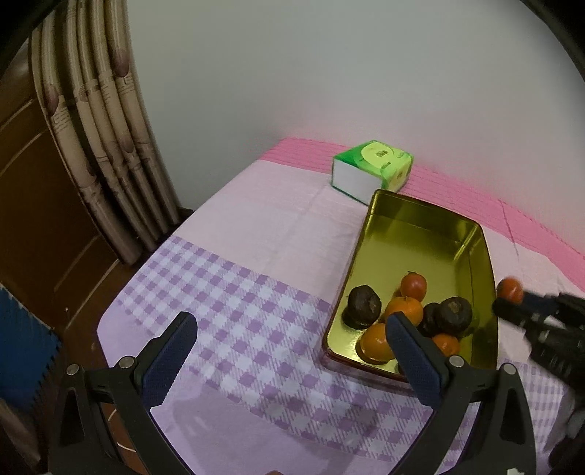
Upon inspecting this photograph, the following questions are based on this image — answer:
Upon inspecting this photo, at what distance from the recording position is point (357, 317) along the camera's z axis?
201 mm

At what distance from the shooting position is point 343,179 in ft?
1.150

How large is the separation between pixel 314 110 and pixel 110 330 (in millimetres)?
582

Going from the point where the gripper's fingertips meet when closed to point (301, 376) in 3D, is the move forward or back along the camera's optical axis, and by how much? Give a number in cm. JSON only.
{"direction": "forward", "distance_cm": 5.5}

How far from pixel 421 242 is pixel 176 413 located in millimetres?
369

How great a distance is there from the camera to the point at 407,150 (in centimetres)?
42.6

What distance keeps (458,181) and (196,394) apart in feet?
1.988

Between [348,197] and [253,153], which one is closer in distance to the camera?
[348,197]

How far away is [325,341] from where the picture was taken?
0.537 feet

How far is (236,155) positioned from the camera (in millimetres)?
672

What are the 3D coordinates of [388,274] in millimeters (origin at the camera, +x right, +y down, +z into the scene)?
(117, 31, 255)

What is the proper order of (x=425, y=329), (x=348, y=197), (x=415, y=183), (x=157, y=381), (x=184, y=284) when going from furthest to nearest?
(x=415, y=183), (x=348, y=197), (x=184, y=284), (x=425, y=329), (x=157, y=381)

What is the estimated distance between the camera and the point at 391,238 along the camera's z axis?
11.50 inches

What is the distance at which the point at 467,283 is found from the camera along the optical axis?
0.770 feet

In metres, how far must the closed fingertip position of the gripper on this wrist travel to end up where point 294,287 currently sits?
0.121

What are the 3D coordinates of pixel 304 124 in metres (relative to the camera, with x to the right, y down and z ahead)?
(0.031, -0.311, 0.500)

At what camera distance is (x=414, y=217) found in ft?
0.970

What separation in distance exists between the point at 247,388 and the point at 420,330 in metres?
0.185

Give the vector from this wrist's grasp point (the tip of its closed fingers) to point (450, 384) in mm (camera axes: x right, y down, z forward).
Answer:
(54, 11, -79)

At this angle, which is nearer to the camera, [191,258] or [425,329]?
[425,329]

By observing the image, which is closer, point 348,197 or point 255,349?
point 255,349

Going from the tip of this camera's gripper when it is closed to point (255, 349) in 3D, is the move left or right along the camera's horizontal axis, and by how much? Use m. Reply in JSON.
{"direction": "left", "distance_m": 0.036}

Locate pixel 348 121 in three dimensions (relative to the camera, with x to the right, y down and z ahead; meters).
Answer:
(0.130, -0.292, 0.447)

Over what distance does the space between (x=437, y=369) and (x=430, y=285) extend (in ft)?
0.711

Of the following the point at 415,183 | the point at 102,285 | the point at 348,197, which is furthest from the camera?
the point at 102,285

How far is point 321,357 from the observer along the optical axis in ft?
0.651

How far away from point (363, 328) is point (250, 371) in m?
0.122
